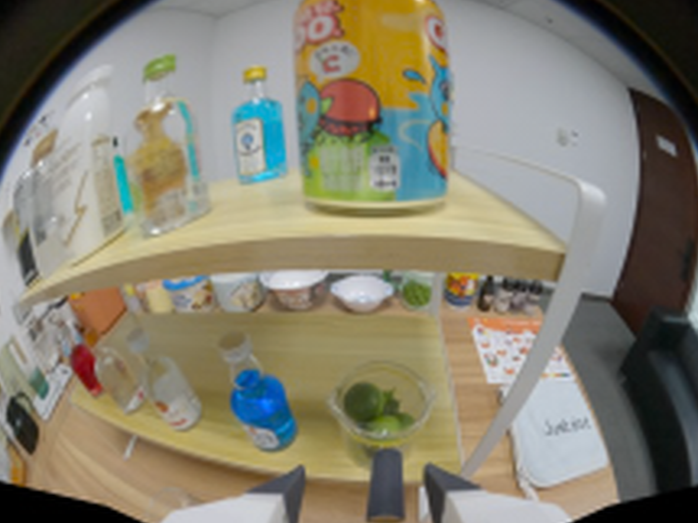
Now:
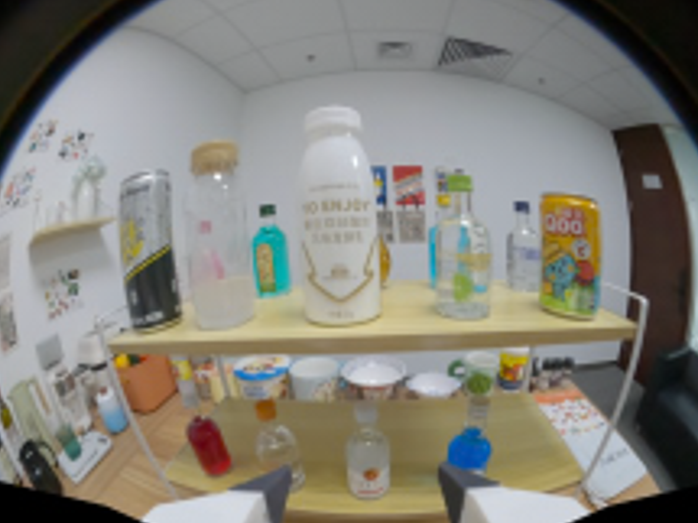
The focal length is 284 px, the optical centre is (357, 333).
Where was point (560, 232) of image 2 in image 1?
[297, 52]
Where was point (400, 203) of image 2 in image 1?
hidden
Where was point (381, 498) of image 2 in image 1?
[190, 432]
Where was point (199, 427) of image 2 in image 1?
[73, 354]
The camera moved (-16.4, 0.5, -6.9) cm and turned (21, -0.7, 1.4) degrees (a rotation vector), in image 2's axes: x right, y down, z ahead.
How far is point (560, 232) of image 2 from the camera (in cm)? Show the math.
Same point in image 1: (297, 52)
Lens distortion: too large to triangulate
Depth by eye: about 15.3 cm
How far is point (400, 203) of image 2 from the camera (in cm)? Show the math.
Same point in image 1: hidden, so can't triangulate
Depth by eye: about 179.6 cm
